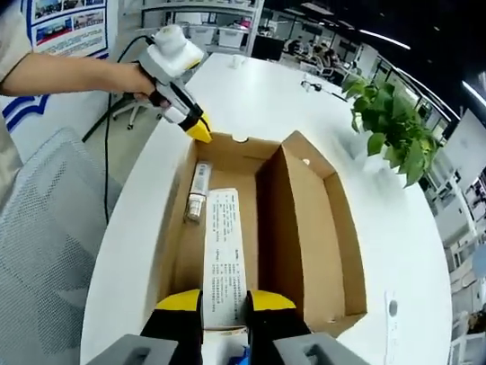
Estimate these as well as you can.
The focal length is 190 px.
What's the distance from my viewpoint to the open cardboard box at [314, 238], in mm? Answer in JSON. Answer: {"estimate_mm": 248}
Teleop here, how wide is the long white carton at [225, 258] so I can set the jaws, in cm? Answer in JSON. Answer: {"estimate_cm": 2.6}
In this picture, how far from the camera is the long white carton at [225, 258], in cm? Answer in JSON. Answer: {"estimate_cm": 12.3}
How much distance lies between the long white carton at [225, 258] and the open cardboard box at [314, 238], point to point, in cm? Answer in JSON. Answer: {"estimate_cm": 17.9}
